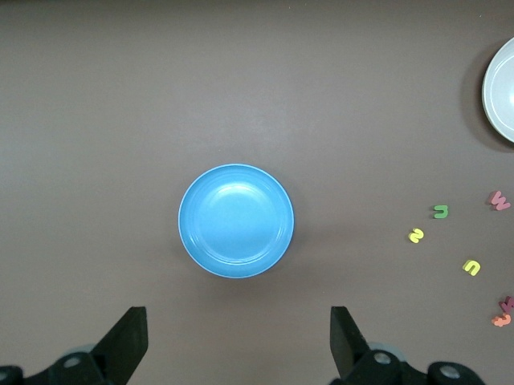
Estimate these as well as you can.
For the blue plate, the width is 20 cm.
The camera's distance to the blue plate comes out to 55 cm.
